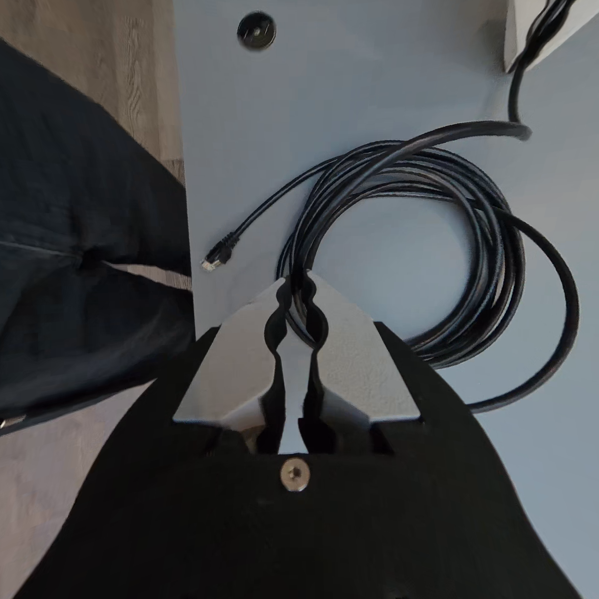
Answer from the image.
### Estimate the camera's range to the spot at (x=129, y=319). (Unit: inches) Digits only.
12.8

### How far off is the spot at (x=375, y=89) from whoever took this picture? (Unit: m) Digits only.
0.217

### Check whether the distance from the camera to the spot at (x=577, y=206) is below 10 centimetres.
No

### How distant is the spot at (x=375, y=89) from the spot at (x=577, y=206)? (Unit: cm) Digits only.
19.4

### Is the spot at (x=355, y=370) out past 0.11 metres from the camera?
No

